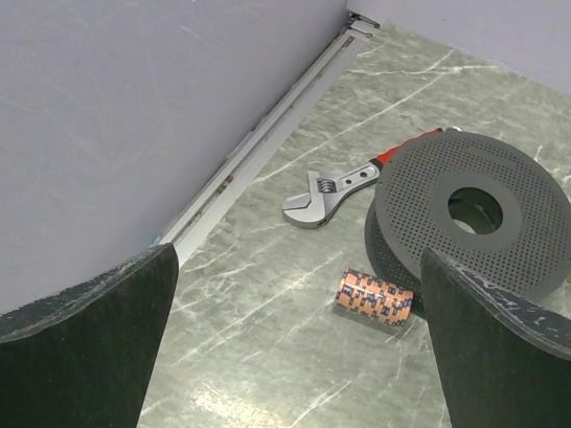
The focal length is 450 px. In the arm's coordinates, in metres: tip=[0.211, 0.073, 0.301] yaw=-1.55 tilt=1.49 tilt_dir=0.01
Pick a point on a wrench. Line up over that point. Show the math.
Wrench: pixel (335, 194)
Spot straight below the gripper: (277, 414)
Gap right in the image ≈ 0.051 m
Gap up in the image ≈ 0.225 m
Image right, in the arm's axes = (cos(yaw), sin(yaw)) = (cos(-1.55), sin(-1.55)) = (0.021, -1.000)
Image up, in the arm's axes = (-sin(yaw), cos(yaw)) = (1.000, 0.021)
Move = gap right * image right + gap up * image up = 0.051 * (0.021, -1.000) + 0.225 * (1.000, 0.021) = (0.226, -0.046) m
New position = tip + move = (0.211, 0.073) + (0.226, -0.046) = (0.437, 0.027) m
Length of the move = sqrt(0.226^2 + (-0.046)^2) = 0.231 m
Lined up before the move (within 0.02 m)? 0.231 >= 0.02, so no
